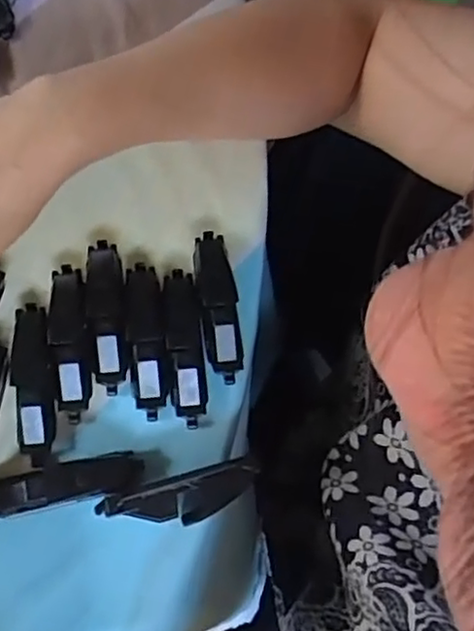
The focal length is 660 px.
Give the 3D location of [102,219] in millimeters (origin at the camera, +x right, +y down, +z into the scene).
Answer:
(-77, -55, 368)

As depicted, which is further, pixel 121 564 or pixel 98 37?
pixel 98 37

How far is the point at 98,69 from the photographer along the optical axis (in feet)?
1.038

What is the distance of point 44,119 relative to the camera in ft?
0.955

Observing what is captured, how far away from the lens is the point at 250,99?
13.80 inches

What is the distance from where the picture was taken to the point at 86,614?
31.4 cm

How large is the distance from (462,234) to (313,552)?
0.793 feet

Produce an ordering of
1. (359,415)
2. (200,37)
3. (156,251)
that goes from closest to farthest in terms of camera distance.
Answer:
(200,37), (156,251), (359,415)

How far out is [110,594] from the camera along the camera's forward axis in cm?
31.9

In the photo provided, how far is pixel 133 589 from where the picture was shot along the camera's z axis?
32.2 cm

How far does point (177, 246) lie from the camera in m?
0.369

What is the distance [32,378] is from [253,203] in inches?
6.09

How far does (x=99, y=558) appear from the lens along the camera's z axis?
0.321 m

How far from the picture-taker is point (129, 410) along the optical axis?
34.3 centimetres

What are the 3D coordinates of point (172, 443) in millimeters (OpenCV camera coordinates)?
(-34, 65, 342)

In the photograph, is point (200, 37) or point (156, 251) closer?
point (200, 37)

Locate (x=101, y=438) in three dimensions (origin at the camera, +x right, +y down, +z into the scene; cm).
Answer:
(-7.0, 6.3, 33.9)

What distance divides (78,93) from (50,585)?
0.234m

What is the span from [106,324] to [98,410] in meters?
0.045

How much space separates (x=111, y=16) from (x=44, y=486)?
277 millimetres

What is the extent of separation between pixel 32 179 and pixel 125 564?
190 millimetres

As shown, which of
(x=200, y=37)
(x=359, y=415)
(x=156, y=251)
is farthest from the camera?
(x=359, y=415)

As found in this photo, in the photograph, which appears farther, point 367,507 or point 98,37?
point 98,37
